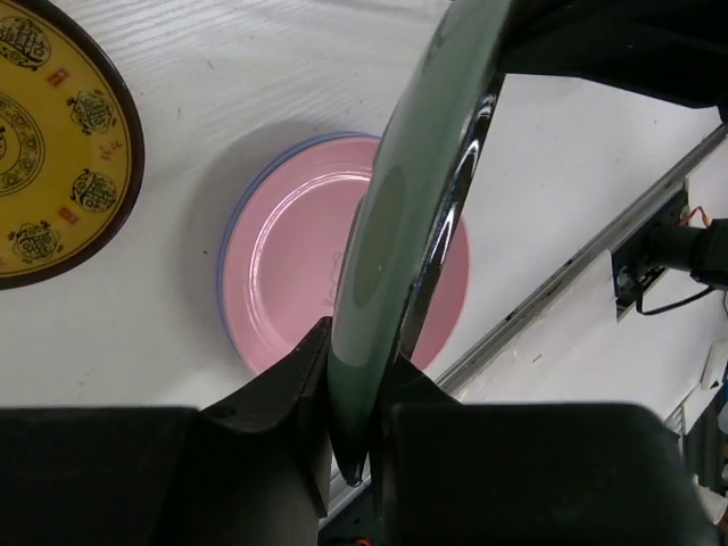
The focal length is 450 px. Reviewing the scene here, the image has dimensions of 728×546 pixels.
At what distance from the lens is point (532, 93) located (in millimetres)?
432

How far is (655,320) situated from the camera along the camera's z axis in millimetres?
728

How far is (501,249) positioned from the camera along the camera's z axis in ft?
1.519

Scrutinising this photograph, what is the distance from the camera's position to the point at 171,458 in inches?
1.24

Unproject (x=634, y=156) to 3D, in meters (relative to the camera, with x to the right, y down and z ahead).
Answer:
(0.342, -0.157, 0.564)

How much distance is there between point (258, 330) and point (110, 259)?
10.0 centimetres

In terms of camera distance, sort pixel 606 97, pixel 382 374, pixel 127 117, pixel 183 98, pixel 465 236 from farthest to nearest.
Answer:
pixel 606 97 > pixel 465 236 > pixel 183 98 > pixel 127 117 > pixel 382 374

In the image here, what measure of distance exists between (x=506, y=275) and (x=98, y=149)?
1.269 ft

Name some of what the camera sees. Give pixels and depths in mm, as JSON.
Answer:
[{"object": "blue plate", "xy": [224, 245], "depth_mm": 281}]

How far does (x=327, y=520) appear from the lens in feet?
0.254

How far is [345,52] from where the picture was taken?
314 millimetres

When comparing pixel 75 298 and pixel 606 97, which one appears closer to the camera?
pixel 75 298

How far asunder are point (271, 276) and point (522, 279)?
30.6 centimetres

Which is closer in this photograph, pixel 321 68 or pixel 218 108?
pixel 218 108

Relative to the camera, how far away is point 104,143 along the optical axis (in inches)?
9.54

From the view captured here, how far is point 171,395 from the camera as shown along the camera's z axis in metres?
0.306

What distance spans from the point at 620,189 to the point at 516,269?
20.6cm

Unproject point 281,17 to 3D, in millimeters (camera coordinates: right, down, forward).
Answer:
(-55, -168, 284)
